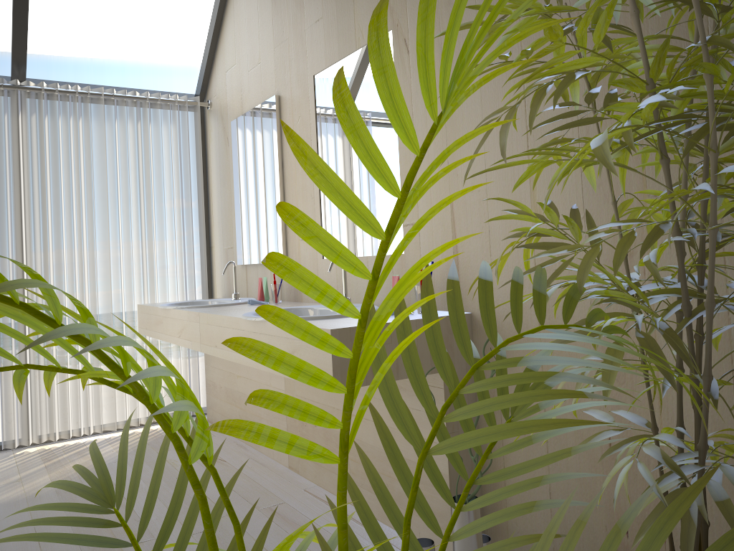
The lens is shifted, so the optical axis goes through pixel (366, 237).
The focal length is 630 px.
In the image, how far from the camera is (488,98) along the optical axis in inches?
78.6

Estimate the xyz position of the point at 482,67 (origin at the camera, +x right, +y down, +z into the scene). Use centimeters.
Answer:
(8, -11, 42)

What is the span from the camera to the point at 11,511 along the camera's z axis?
8.66ft

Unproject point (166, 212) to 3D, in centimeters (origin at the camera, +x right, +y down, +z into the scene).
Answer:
(-129, -16, 408)

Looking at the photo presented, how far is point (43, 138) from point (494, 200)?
9.43ft

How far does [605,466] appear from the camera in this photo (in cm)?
166

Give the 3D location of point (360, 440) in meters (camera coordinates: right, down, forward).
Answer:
(-0.03, 0.78, 2.45)

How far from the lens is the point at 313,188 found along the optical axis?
9.87ft

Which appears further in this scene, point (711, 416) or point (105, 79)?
point (105, 79)

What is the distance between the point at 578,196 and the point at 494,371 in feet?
1.75

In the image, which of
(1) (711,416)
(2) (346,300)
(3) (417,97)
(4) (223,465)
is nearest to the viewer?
(2) (346,300)

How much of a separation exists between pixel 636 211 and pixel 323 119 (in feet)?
6.39

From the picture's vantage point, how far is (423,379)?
1.93 feet

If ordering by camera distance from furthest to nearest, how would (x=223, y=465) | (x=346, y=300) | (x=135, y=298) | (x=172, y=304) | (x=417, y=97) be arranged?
(x=135, y=298), (x=172, y=304), (x=223, y=465), (x=417, y=97), (x=346, y=300)

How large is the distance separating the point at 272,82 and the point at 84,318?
309 cm

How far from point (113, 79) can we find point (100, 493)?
14.3 m

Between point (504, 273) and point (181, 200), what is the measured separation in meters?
2.69

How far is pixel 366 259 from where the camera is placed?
2.63 metres

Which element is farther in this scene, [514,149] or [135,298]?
[135,298]

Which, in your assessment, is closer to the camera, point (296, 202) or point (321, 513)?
point (321, 513)

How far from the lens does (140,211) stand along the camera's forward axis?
3952 mm

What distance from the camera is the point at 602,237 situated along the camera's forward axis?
5.43ft

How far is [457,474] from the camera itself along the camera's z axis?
2019 millimetres
